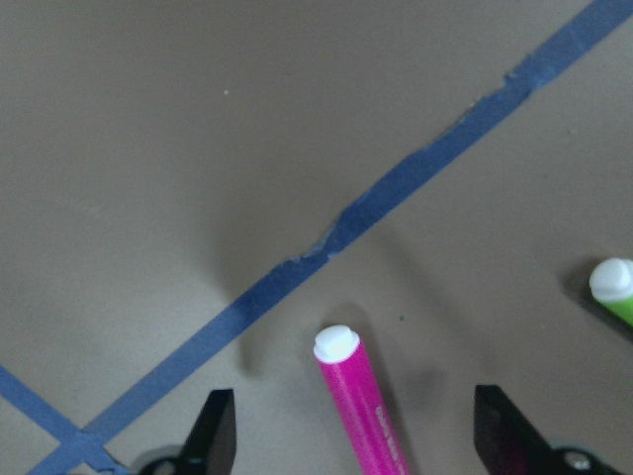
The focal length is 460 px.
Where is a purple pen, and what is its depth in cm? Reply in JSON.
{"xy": [339, 350], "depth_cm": 14.2}
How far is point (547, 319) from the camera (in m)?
0.153
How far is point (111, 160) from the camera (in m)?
0.136
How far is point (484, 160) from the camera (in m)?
0.137
